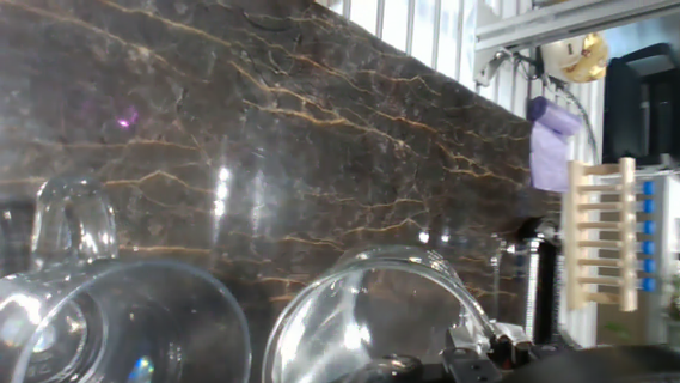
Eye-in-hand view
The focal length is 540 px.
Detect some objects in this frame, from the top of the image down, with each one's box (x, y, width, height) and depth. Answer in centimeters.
- gold and white object: [541, 32, 68, 51], 76.0 cm
- purple cloth: [528, 96, 54, 40], 75.3 cm
- purple cloth: [531, 122, 38, 71], 79.6 cm
- gold and white object: [564, 158, 74, 154], 86.7 cm

